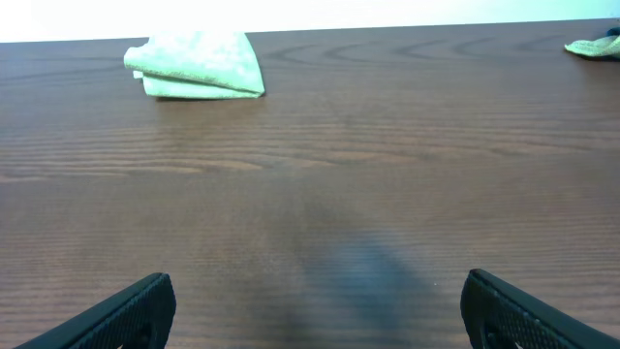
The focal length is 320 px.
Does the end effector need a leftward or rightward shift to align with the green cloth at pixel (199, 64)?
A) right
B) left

B

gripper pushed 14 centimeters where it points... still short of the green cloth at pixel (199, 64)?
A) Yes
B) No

A

